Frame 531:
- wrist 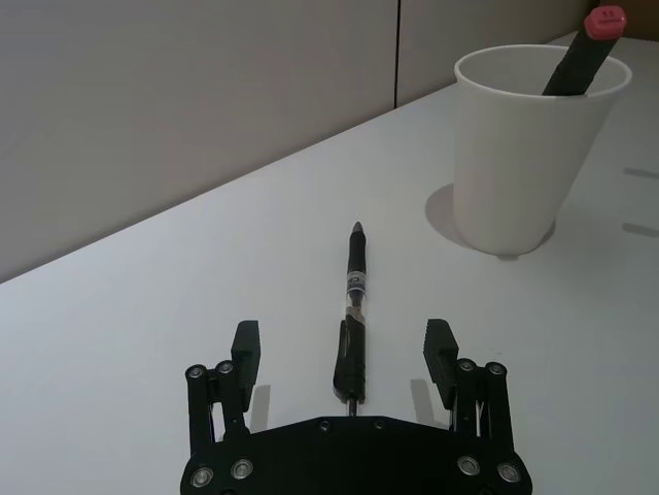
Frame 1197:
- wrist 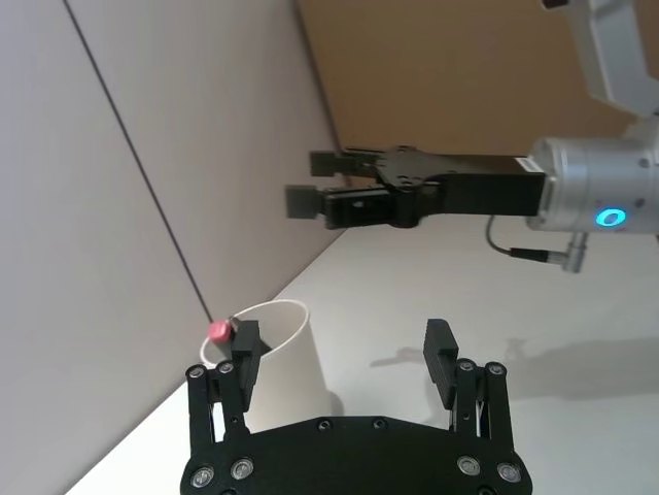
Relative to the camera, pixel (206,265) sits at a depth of 55cm.
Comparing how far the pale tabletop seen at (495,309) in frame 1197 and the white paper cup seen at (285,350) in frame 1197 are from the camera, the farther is the pale tabletop.
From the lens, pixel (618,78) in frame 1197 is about 21cm away.
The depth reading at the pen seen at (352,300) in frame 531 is 24cm.
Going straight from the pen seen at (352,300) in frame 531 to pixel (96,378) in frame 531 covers 15cm.
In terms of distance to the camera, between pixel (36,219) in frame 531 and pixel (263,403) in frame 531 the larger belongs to pixel (36,219) in frame 531.
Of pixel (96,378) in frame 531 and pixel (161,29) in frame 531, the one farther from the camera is pixel (161,29) in frame 531.
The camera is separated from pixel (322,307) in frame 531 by 25cm.
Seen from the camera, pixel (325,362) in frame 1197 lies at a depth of 45cm.
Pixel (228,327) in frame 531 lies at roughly 25cm from the camera.
